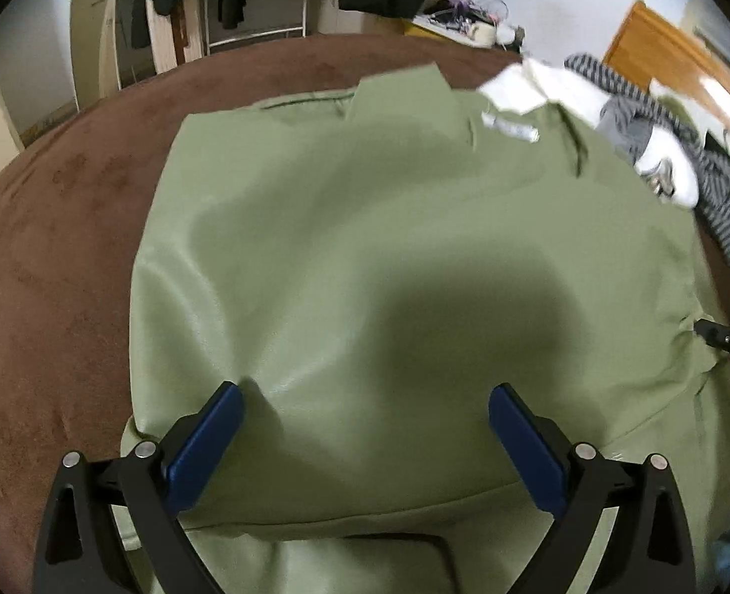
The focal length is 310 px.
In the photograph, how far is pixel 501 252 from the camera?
0.405ft

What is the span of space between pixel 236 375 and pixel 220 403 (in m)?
0.018

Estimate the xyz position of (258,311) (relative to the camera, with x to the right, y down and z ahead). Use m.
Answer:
(-0.040, 0.005, 0.111)

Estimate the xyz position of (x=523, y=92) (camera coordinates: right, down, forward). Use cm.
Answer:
(20.5, -26.4, 29.1)

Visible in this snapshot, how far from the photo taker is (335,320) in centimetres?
11.0

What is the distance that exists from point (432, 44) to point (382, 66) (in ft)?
0.617

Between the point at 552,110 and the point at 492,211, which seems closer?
the point at 492,211

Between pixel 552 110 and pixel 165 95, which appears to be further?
pixel 552 110

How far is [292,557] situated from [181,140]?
20.2 cm

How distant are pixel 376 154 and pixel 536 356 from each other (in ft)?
0.381

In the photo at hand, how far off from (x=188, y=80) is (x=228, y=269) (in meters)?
0.254

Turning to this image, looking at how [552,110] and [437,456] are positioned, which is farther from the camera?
[552,110]

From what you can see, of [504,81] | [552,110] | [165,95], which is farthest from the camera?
[504,81]

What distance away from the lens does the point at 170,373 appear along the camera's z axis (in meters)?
0.097

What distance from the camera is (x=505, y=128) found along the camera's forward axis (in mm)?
210

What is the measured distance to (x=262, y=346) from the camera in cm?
10.7

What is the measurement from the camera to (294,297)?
114 mm

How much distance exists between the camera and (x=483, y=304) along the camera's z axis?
0.117 metres

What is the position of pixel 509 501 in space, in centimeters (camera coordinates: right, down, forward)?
(5.8, 8.1, 9.2)

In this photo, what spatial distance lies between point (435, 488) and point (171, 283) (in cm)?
13.0

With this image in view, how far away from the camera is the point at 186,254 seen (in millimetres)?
109

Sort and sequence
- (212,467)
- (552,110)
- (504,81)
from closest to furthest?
(212,467)
(552,110)
(504,81)

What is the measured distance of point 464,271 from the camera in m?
0.119
